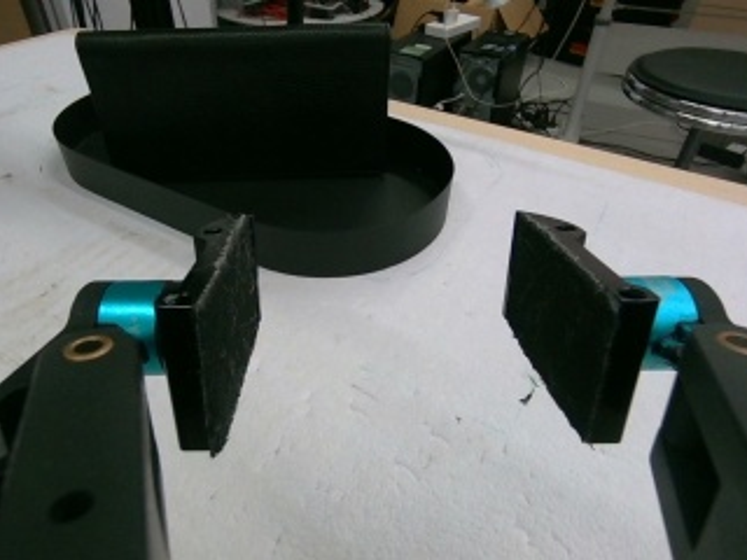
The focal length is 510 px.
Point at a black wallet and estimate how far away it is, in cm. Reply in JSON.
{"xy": [227, 103], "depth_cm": 32.0}
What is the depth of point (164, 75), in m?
0.31
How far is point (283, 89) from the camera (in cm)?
31.6
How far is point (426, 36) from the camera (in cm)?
163.3
